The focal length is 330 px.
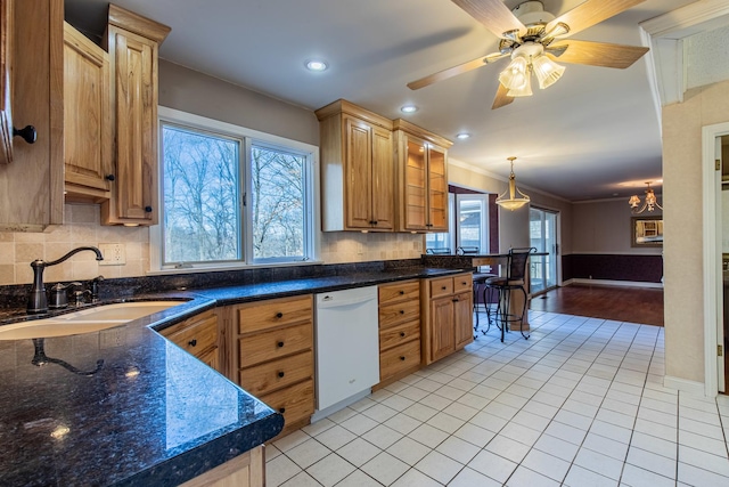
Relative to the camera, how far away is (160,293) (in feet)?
6.42

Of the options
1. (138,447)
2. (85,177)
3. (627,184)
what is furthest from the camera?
(627,184)

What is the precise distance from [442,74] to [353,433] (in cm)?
226

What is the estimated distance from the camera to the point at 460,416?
2271 millimetres

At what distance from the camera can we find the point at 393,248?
3.77 metres

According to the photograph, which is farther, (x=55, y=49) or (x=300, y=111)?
(x=300, y=111)

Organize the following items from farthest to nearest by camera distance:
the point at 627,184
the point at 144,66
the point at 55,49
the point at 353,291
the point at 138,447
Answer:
1. the point at 627,184
2. the point at 353,291
3. the point at 144,66
4. the point at 55,49
5. the point at 138,447

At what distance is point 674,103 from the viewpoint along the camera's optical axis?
2.59 meters

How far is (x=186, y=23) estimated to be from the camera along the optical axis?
1822 mm

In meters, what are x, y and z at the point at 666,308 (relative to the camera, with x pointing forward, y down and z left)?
(2.69, 0.53, -2.46)

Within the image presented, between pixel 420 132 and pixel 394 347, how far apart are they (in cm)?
223

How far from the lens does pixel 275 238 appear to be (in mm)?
2812

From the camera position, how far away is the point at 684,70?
2301 mm

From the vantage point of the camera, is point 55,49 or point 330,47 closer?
point 55,49

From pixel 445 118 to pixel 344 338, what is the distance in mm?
2282

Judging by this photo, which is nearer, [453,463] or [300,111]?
[453,463]

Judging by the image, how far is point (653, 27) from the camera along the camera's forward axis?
6.02ft

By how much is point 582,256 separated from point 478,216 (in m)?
5.87

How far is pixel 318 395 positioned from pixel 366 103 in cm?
237

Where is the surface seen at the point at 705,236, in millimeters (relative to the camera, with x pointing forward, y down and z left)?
(2465, -51, -2546)

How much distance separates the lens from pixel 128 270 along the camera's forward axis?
1.98 m

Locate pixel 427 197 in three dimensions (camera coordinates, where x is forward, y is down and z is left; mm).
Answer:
(3674, -507, -703)

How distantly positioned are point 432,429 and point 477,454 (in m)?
0.33
